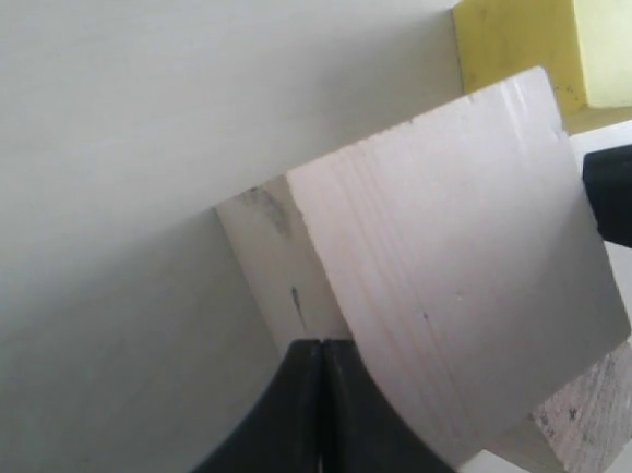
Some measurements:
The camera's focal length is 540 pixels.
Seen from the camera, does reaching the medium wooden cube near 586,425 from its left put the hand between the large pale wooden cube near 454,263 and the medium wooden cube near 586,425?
yes
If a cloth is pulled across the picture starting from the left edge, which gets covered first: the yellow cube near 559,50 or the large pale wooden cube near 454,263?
the large pale wooden cube
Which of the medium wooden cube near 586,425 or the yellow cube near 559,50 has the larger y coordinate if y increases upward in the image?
the yellow cube
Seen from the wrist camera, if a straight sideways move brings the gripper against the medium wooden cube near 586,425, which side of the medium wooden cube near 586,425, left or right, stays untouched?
right
